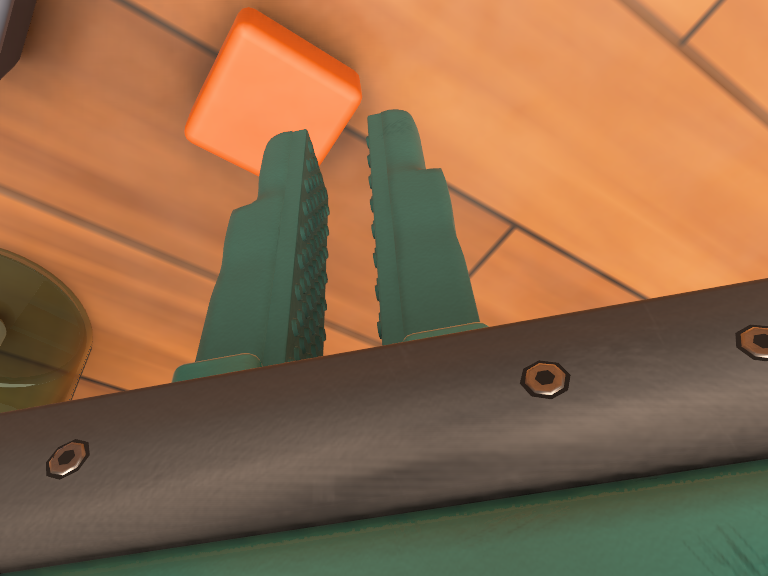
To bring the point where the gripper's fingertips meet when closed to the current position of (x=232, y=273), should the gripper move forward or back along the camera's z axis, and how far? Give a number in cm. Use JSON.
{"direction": "back", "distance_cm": 4.3}

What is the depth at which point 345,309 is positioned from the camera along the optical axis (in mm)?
289

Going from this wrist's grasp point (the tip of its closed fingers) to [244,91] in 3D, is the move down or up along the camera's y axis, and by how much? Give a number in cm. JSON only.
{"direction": "up", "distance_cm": 3.0}

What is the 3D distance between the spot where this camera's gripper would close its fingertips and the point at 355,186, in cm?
9.9

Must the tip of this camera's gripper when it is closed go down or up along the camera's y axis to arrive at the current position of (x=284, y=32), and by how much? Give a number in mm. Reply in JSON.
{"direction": "up", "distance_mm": 50}

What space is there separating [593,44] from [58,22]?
0.594 ft

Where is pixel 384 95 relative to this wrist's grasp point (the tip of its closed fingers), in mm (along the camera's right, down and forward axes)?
(9, -39, 75)

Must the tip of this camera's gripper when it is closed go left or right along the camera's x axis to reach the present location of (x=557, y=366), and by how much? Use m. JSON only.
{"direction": "right", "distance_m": 0.026}

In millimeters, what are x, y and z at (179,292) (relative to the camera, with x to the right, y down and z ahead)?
(-91, 2, 275)

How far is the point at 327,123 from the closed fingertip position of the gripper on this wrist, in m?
0.06

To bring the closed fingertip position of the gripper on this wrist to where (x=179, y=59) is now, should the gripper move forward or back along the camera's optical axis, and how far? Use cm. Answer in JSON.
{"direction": "forward", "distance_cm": 6.1}

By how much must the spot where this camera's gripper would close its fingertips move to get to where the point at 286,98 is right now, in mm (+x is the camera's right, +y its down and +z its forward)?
(-22, -29, 46)

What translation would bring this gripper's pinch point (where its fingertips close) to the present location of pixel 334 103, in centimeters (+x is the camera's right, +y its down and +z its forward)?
(-0.7, -2.8, 4.9)

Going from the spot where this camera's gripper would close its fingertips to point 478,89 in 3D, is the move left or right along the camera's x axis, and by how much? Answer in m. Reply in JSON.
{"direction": "right", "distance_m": 0.044}

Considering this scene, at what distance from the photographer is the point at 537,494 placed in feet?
0.18

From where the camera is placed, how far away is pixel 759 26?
22.0 cm

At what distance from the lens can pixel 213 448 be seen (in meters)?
0.06

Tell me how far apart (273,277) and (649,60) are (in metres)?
0.19

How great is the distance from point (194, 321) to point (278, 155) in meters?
0.17

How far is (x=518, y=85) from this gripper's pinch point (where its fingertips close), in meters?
0.11
